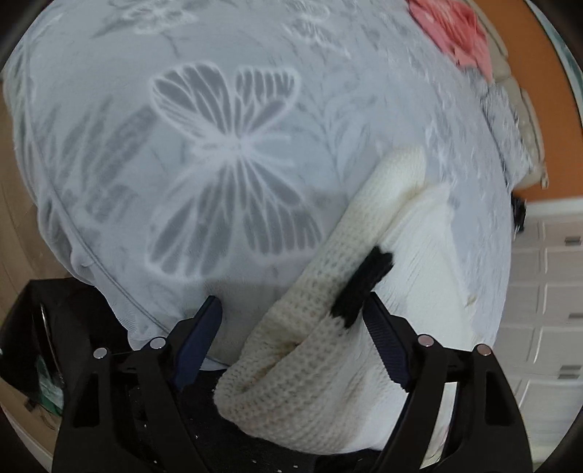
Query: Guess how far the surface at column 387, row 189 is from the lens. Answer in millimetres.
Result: 161 millimetres
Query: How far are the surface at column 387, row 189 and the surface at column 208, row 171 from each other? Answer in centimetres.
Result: 13 centimetres
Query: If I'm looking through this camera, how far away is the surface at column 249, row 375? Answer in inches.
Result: 4 inches
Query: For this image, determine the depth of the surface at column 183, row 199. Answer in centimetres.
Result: 11 centimetres
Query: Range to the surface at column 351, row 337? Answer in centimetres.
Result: 11 centimetres
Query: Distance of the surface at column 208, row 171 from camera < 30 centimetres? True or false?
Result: True
